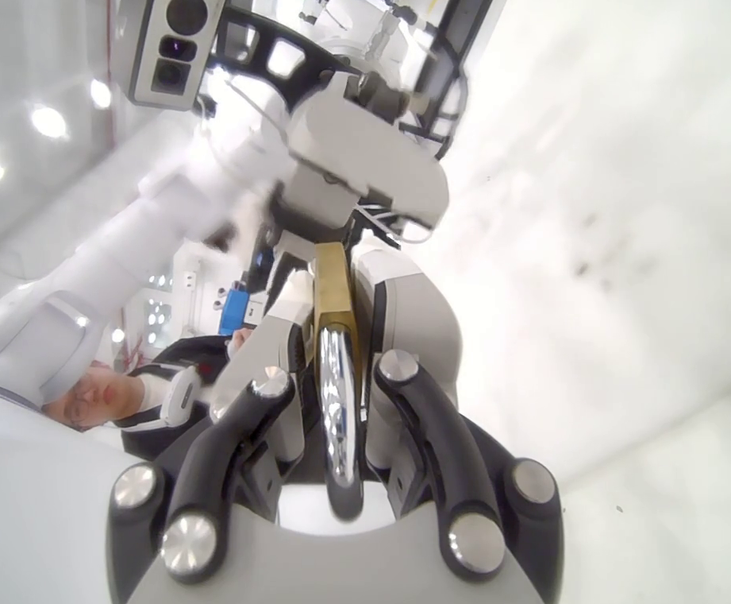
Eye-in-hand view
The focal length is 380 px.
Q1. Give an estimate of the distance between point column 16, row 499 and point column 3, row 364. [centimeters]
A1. about 18.1 cm

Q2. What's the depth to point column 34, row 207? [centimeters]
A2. about 411.6 cm

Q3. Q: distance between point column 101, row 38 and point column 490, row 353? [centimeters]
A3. about 579.5 cm

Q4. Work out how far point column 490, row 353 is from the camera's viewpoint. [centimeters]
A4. about 34.2 cm

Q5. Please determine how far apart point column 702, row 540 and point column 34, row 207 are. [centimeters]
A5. about 578.6 cm

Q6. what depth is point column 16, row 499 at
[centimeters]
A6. about 26.9 cm

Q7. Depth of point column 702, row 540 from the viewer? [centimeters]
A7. about 16.5 cm

